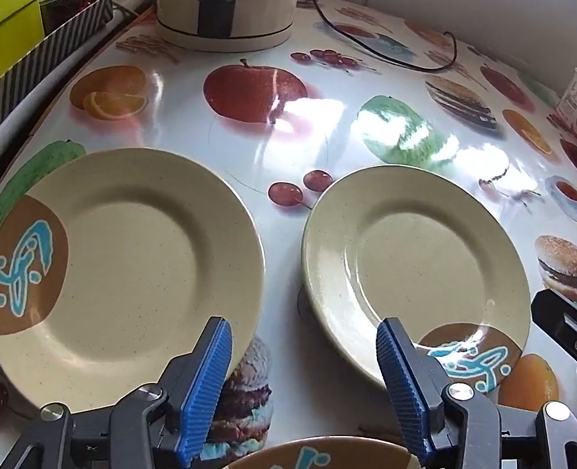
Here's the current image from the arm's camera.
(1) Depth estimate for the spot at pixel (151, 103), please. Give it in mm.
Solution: 229 mm
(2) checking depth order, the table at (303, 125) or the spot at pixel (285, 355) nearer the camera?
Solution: The spot at pixel (285, 355)
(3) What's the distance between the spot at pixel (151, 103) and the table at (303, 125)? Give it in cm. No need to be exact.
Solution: 12 cm
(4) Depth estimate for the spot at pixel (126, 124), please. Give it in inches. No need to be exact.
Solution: 8 in
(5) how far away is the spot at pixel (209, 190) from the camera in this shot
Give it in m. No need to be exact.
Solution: 0.18 m
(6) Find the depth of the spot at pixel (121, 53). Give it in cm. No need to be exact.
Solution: 26 cm
